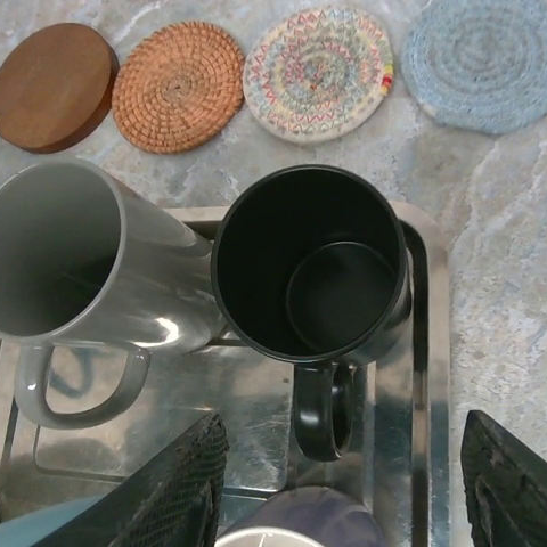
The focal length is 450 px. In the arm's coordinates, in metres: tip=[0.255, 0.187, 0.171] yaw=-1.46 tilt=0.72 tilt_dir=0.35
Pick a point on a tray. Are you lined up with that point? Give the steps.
Tray: at (427, 376)
Spot straight below the gripper: (402, 403)
Error right in the picture ≈ 0.015 m
Error up in the picture ≈ 0.014 m
Picture right, in the arm's axes = (cos(yaw), sin(yaw)) = (cos(-1.46), sin(-1.46)) = (0.111, -0.994)
Picture up, in the arm's axes = (-sin(yaw), cos(yaw)) = (0.994, 0.111)
Move = error right × picture right + error up × picture up = 0.015 × (0.111, -0.994) + 0.014 × (0.994, 0.111) = (0.016, -0.013) m
New position = tip + move = (0.255, 0.187) + (0.016, -0.013) = (0.271, 0.174) m
Distance to move = √(0.016² + (-0.013)²) = 0.021 m
Lined up (within 0.02 m)? 0.021 ≥ 0.02, so no
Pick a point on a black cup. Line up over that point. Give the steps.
Black cup: at (308, 268)
Spot straight below the gripper: (402, 403)
Error right in the picture ≈ -0.053 m
Error up in the picture ≈ 0.078 m
Picture right, in the arm's axes = (cos(yaw), sin(yaw)) = (cos(-1.46), sin(-1.46)) = (0.111, -0.994)
Picture up, in the arm's axes = (-sin(yaw), cos(yaw)) = (0.994, 0.111)
Move = error right × picture right + error up × picture up = -0.053 × (0.111, -0.994) + 0.078 × (0.994, 0.111) = (0.072, 0.061) m
New position = tip + move = (0.255, 0.187) + (0.072, 0.061) = (0.327, 0.248) m
Distance to move = √(0.072² + 0.061²) = 0.094 m
Lined up to begin with (within 0.02 m)? 0.094 ≥ 0.02, so no
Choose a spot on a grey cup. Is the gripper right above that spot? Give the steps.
Grey cup: at (68, 268)
Spot straight below the gripper: (402, 403)
Error right in the picture ≈ -0.160 m
Error up in the picture ≈ 0.068 m
Picture right, in the arm's axes = (cos(yaw), sin(yaw)) = (cos(-1.46), sin(-1.46)) = (0.111, -0.994)
Picture up, in the arm's axes = (-sin(yaw), cos(yaw)) = (0.994, 0.111)
Move = error right × picture right + error up × picture up = -0.160 × (0.111, -0.994) + 0.068 × (0.994, 0.111) = (0.050, 0.167) m
New position = tip + move = (0.255, 0.187) + (0.050, 0.167) = (0.305, 0.354) m
Distance to move = √(0.050² + 0.167²) = 0.174 m
Lined up (within 0.02 m)? 0.174 ≥ 0.02, so no
